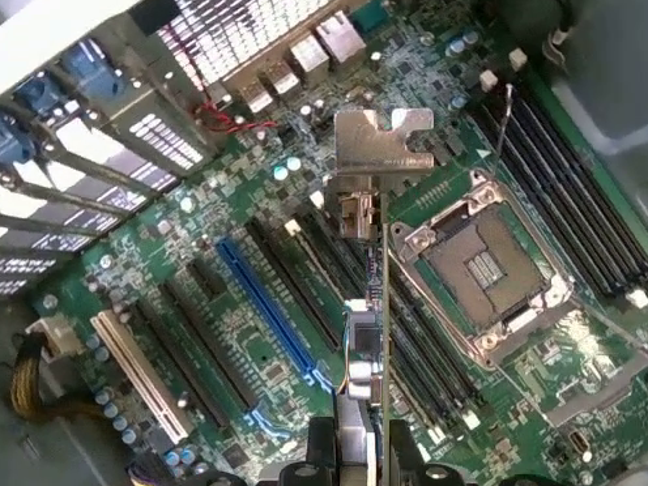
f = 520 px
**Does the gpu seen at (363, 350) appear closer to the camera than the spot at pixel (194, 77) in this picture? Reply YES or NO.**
YES

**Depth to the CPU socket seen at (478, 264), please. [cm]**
approx. 29.5 cm

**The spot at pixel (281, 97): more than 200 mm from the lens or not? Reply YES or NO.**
YES

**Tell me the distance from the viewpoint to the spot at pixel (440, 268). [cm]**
approx. 29.5 cm

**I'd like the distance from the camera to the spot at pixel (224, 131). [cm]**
approx. 29.1 cm

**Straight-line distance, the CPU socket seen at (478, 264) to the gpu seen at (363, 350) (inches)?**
approx. 6.7 in

